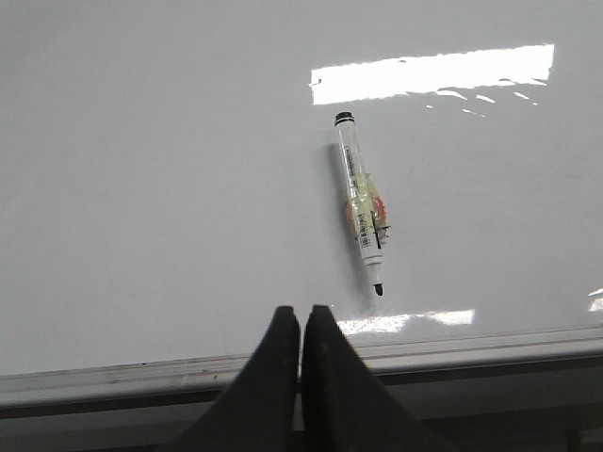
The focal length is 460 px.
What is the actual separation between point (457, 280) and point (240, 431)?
0.305m

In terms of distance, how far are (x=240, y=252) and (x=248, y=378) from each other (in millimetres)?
266

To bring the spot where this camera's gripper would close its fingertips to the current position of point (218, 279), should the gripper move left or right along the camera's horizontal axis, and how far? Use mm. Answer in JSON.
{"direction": "left", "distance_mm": 61}

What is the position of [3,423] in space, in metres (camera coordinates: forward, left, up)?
(0.314, 0.201, -0.146)

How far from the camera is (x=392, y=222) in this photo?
355mm

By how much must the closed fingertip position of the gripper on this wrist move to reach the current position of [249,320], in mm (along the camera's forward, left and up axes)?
(213, 37, -47)

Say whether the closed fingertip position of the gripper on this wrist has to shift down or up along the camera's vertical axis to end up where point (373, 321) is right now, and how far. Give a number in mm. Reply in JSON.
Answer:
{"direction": "down", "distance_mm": 49}

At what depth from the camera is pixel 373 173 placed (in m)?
0.367

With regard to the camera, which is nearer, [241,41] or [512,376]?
[512,376]

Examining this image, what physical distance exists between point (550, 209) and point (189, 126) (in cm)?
29.0

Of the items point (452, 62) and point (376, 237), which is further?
point (452, 62)

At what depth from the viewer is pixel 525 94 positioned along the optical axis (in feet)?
1.284

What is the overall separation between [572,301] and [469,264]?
3.03 inches

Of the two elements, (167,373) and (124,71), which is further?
(124,71)

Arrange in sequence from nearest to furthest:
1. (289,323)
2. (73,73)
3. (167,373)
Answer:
1. (289,323)
2. (167,373)
3. (73,73)

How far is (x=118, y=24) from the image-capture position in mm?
403

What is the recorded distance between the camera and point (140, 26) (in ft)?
1.320

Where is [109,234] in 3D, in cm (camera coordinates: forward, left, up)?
(34.5, 14.2, -2.0)

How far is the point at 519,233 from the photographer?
0.355 metres

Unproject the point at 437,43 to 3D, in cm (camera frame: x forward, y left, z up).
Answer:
(40.4, -11.7, 14.1)

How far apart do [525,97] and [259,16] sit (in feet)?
0.774

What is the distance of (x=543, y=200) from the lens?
36.4 centimetres

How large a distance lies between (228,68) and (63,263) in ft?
0.654

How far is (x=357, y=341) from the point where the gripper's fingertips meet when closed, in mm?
224

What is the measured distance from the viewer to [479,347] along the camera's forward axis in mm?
329

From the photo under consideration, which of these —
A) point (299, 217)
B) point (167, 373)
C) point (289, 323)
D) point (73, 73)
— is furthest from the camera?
point (73, 73)

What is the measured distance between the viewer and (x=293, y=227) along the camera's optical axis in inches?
13.83
